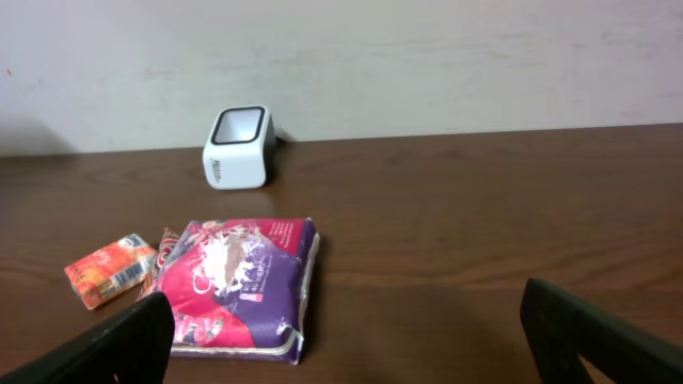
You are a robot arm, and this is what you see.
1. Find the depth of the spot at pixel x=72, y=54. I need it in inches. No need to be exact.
Its depth is about 23 in.
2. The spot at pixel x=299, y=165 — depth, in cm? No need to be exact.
It's 54 cm away.
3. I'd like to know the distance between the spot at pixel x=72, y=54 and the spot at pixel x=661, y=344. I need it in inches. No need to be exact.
Somewhere around 31 in.
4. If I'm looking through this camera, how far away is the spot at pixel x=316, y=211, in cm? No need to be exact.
I'd say 43 cm.
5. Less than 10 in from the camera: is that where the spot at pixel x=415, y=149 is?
No
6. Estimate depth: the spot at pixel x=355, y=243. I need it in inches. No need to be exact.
15 in.
